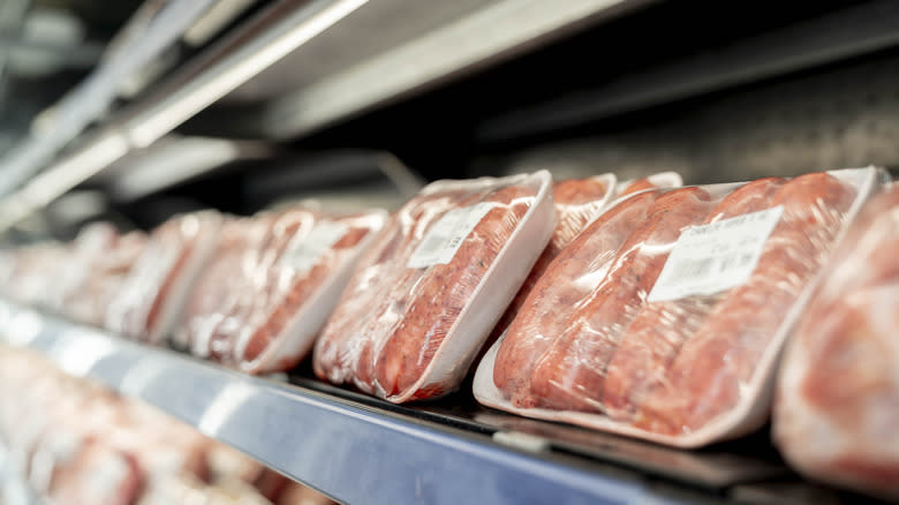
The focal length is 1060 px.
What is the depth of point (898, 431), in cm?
39.5
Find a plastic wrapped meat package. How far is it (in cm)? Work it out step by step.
Position in the image: (671, 310)
Edge pixels: (498, 407), (875, 186)
Apparent size = √((875 − 498)² + (407 − 186)²) = 437 px
Physical size ≈ 21.2 cm
Distance from the camera = focal length × physical size / apparent size = 1060 × 21.2 / 437 = 51.4 cm
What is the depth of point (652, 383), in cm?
49.8
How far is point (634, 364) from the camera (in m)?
0.51
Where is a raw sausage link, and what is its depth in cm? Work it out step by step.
Position in the image: (750, 309)
Edge pixels: (665, 431), (838, 180)
Apparent size = √((838 − 665)² + (431 − 180)²) = 305 px
Physical size ≈ 13.9 cm
Distance from the camera = focal length × physical size / apparent size = 1060 × 13.9 / 305 = 48.3 cm
